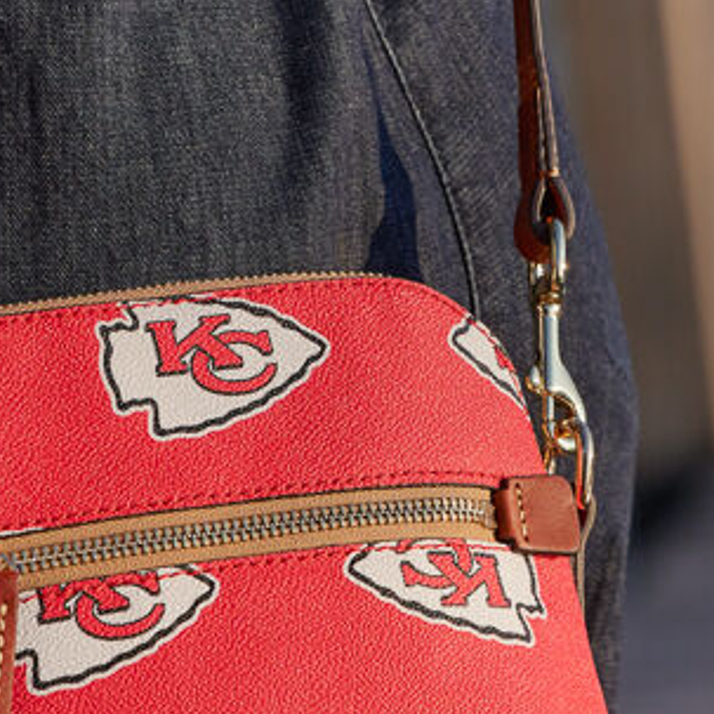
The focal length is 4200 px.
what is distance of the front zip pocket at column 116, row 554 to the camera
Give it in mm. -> 1000 mm
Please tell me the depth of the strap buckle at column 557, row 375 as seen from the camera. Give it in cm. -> 108.2 cm
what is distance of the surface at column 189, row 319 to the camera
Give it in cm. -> 102.0 cm
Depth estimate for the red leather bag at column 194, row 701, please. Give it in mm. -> 991 mm
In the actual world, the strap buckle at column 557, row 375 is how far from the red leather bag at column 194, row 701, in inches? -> 6.0 in
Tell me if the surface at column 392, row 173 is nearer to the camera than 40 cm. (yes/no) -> No
